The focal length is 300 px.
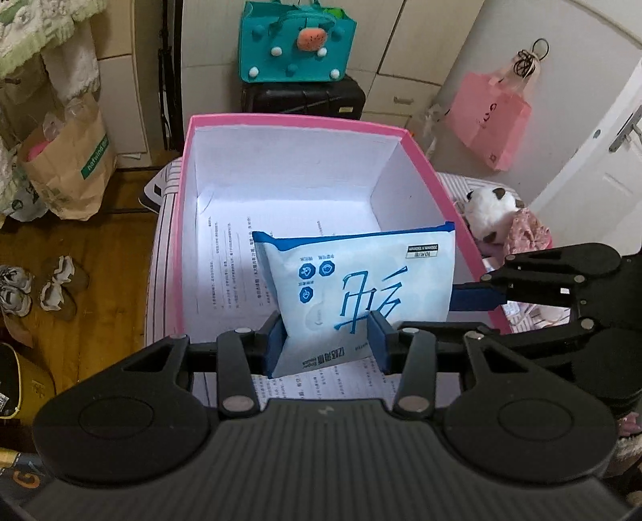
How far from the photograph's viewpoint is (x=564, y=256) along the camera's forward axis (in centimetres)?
14.5

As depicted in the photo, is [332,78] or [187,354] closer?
[187,354]

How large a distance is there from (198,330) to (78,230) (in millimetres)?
1050

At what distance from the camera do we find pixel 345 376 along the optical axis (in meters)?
0.228

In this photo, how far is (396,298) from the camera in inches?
6.14

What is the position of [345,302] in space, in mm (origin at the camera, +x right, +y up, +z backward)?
(11, -26, -143)

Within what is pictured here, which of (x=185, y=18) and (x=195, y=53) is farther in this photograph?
(x=195, y=53)

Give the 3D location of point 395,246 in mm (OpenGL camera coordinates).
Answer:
(36, 1, -147)

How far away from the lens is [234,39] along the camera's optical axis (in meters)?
0.683

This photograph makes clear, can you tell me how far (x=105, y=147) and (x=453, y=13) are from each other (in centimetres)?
128.0

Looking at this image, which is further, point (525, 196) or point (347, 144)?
point (525, 196)

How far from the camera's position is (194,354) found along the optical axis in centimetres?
8.5

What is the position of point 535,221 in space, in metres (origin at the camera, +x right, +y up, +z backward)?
(0.248, 0.031, -0.285)

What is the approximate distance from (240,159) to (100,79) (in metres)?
0.934

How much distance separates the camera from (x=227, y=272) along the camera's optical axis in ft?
0.832

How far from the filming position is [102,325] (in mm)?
725

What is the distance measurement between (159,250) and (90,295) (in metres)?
0.810

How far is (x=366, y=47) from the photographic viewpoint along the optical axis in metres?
0.838

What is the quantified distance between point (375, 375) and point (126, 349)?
81.5 cm

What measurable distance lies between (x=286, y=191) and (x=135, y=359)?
0.818 feet

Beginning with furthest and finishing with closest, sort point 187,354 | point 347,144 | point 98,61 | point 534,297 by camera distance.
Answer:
point 98,61
point 347,144
point 534,297
point 187,354

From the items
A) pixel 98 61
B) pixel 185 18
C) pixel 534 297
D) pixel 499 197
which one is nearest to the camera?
pixel 534 297

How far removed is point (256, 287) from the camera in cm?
25.4
